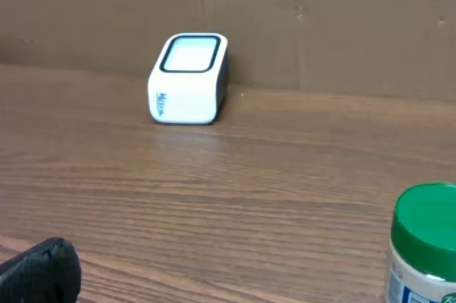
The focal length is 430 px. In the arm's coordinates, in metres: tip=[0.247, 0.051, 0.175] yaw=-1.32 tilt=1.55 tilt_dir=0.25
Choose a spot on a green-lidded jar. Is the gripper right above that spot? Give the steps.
Green-lidded jar: pixel (443, 259)
Spot straight below the gripper: below the picture
Gap right in the picture ≈ 0.085 m
Gap up in the picture ≈ 0.109 m
Picture right, in the arm's axes = (cos(yaw), sin(yaw)) = (cos(-1.32), sin(-1.32)) = (0.248, -0.969)
Picture up, in the arm's axes = (-sin(yaw), cos(yaw)) = (0.969, 0.248)
Move = gap right × picture right + gap up × picture up = 0.085 × (0.248, -0.969) + 0.109 × (0.969, 0.248) = (0.127, -0.055) m
Goal = tip + move = (0.247, 0.051) + (0.127, -0.055) = (0.374, -0.004) m
Length of the move = √(0.127² + (-0.055)²) = 0.138 m
Lined up (within 0.02 m)? 0.138 ≥ 0.02, so no
